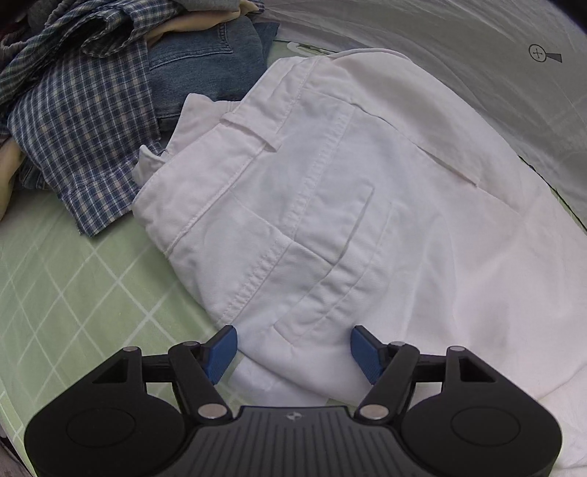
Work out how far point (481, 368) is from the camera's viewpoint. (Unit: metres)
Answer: 0.073 metres
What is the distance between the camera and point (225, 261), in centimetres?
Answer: 15.1 centimetres
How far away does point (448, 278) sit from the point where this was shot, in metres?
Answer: 0.161 metres
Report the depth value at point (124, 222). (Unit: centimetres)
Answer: 19.4 centimetres
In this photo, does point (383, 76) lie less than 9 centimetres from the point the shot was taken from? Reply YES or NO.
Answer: NO
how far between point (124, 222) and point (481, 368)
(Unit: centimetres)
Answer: 24.7 centimetres
